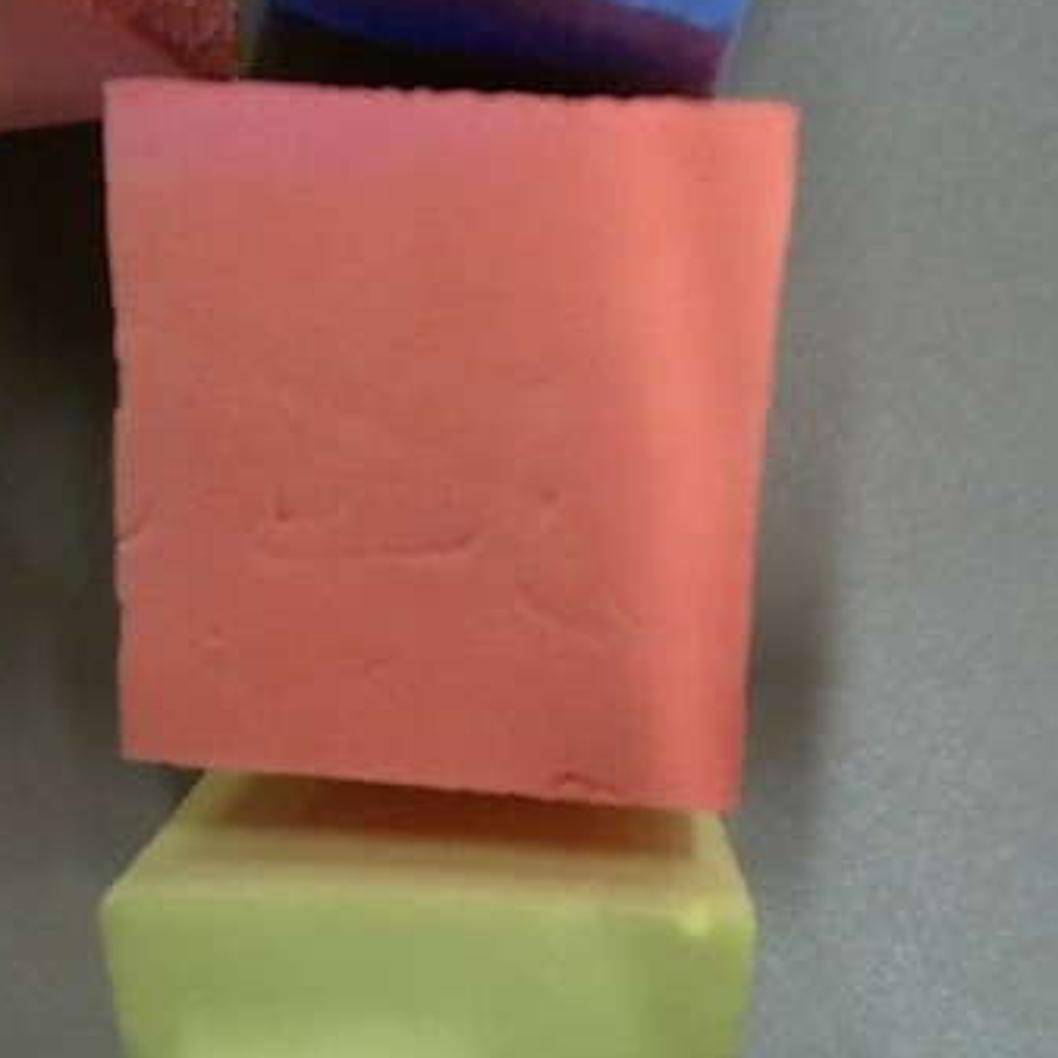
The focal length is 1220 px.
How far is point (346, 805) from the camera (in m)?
0.13
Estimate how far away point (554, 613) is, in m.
0.11
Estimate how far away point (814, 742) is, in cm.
17.0
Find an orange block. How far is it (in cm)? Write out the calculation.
Position in the image: (447, 337)
Endpoints: (429, 784), (452, 96)
Size in pixels = sqrt((452 - 429)**2 + (784 - 96)**2) = 688 px
Physical size ~ 5.9 cm
Distance from the camera = focal length * physical size / size in pixels = 1220 * 5.9 / 688 = 10.5 cm
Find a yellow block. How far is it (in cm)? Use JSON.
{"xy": [434, 1025], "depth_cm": 11.9}
